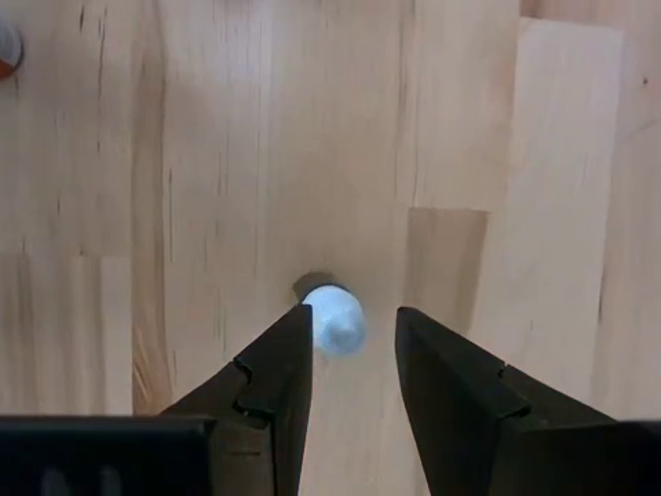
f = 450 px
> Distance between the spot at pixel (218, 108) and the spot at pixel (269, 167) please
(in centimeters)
about 2.5 centimeters
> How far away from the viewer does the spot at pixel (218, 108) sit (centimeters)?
about 14.4 centimeters
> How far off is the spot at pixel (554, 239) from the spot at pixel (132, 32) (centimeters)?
about 16.4 centimeters
